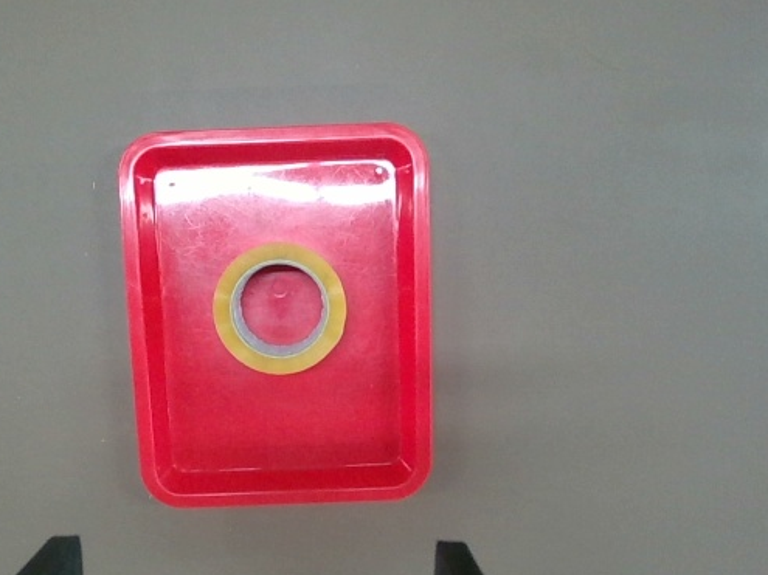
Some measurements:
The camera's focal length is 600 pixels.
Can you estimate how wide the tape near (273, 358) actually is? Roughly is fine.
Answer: approx. 11 cm
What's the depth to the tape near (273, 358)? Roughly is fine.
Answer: approx. 51 cm
